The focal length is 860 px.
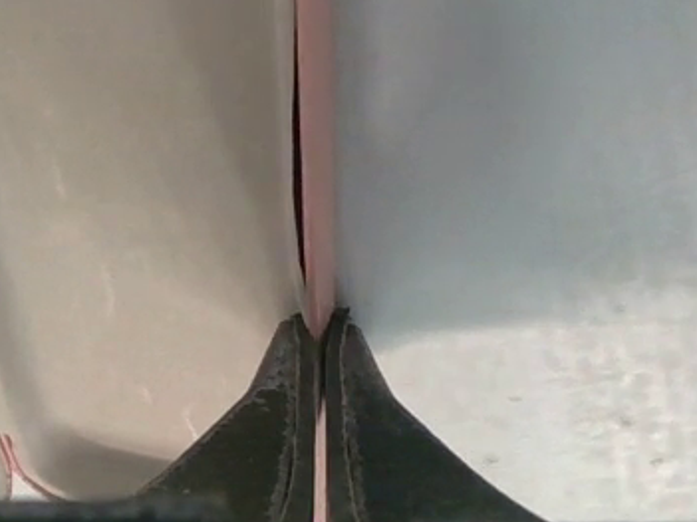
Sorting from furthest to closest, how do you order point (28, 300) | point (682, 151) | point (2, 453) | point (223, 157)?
point (2, 453), point (28, 300), point (223, 157), point (682, 151)

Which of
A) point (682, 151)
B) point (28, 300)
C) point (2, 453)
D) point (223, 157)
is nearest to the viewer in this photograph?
point (682, 151)

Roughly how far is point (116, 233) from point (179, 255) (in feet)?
0.04

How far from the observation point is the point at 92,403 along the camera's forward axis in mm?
182

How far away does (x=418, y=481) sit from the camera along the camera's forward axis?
83mm

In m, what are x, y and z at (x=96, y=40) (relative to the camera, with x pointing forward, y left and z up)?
(0.127, 0.038, 0.033)

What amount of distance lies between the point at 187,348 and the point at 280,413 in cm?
6.6

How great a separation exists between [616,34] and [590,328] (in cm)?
4.8

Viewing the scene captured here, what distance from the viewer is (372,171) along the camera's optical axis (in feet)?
0.42

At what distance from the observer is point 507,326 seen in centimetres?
14.0

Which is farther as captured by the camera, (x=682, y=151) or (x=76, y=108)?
(x=76, y=108)

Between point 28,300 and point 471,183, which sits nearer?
point 471,183

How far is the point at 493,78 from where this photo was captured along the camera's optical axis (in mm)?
115

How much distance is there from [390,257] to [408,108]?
2.7 centimetres

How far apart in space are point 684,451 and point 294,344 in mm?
69

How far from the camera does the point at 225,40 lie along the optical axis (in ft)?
0.40

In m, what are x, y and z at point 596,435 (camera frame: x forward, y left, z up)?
(0.149, -0.043, -0.030)

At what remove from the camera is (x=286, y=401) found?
0.348ft

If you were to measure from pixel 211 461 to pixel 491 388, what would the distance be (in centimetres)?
7.3

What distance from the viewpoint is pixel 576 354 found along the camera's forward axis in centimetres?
13.9

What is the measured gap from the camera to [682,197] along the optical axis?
118 millimetres

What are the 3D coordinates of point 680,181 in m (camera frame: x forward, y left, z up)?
(0.116, -0.045, 0.011)

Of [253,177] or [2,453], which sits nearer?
[253,177]
